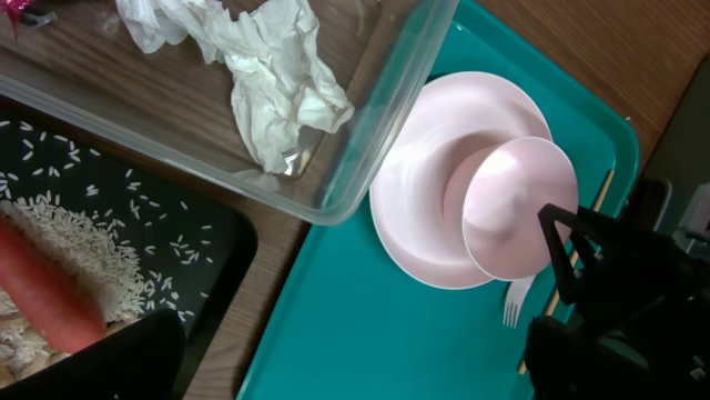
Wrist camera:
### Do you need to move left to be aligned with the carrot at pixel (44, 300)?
yes

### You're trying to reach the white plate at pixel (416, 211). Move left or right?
right

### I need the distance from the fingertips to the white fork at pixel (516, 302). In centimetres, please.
roughly 32.3 centimetres

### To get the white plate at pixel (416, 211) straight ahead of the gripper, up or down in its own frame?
down

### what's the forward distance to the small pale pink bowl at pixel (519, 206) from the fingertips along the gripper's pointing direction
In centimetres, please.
roughly 23.8 centimetres

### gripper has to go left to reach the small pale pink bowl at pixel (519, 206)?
no

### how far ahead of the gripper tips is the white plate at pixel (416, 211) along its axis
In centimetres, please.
roughly 20.9 centimetres

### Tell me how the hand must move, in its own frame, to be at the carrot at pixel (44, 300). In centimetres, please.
left by 19.4 centimetres, then down by 8.1 centimetres, then forward by 10.1 centimetres

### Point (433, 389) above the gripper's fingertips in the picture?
no

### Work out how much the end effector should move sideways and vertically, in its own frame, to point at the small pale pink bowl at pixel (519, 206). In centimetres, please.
right by 15.7 centimetres, then down by 8.4 centimetres

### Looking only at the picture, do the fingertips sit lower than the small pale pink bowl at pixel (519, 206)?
yes

